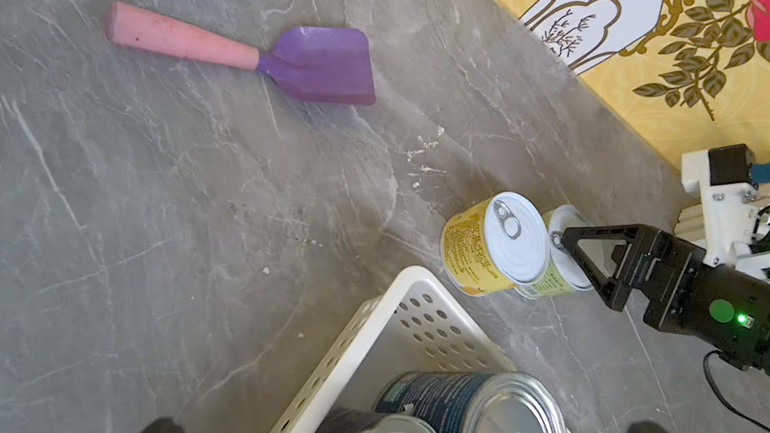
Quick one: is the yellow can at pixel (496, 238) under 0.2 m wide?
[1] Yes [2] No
[1] Yes
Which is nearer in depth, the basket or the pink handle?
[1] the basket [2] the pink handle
[2] the pink handle
